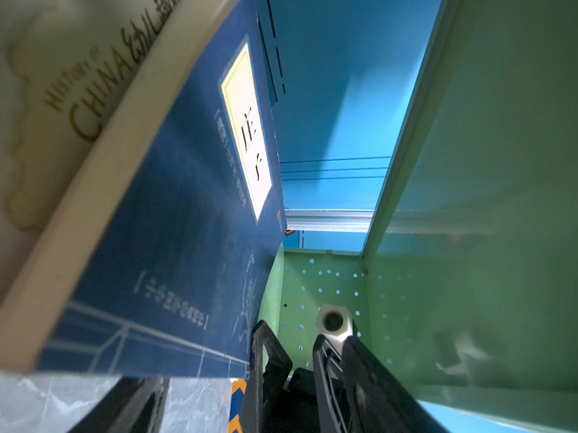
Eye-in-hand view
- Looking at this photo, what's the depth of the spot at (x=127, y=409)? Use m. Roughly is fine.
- 0.06 m from the camera.
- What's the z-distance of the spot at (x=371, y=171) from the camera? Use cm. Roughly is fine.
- About 47 cm from the camera.
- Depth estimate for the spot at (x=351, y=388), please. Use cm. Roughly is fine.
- Approximately 9 cm.
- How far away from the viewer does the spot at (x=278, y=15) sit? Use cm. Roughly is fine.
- Somewhere near 21 cm.
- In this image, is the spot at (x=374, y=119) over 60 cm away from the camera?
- No
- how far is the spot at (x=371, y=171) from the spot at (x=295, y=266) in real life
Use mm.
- Roughly 218 mm in a straight line.
